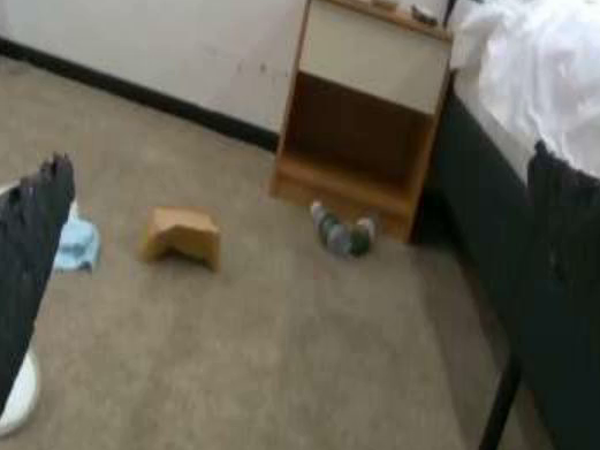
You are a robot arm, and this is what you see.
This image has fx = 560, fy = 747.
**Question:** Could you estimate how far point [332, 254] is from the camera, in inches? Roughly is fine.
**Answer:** 53 inches from the camera.

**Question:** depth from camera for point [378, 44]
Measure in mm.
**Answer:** Somewhere near 1420 millimetres.

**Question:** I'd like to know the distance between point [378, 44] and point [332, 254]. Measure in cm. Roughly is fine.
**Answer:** Approximately 42 centimetres.

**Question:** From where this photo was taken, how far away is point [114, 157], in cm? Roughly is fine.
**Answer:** Roughly 144 centimetres.

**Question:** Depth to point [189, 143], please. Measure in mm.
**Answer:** I'd estimate 1655 millimetres.

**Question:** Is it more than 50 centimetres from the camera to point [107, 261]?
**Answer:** yes

